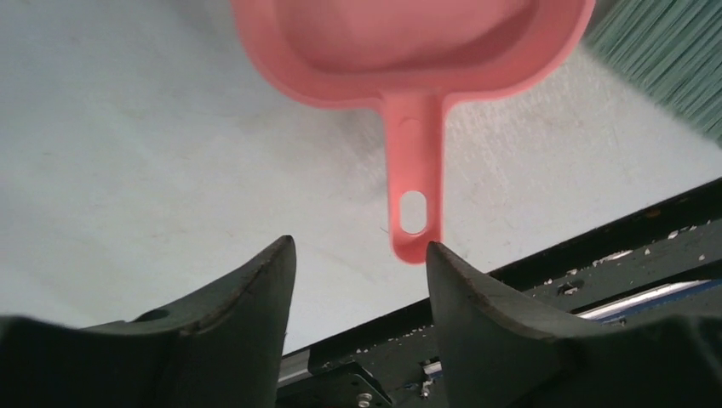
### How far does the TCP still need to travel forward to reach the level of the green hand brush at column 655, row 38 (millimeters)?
Around 87 mm to go.

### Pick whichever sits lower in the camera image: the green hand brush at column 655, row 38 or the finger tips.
The finger tips are lower in the camera image.

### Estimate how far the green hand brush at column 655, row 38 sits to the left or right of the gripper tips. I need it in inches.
Close to 5.5 in to the right.

